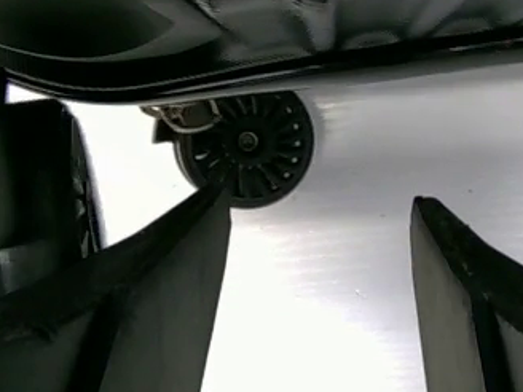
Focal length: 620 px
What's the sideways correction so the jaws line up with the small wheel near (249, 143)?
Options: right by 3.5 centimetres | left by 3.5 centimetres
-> left by 3.5 centimetres
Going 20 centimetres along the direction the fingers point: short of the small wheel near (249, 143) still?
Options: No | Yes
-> No
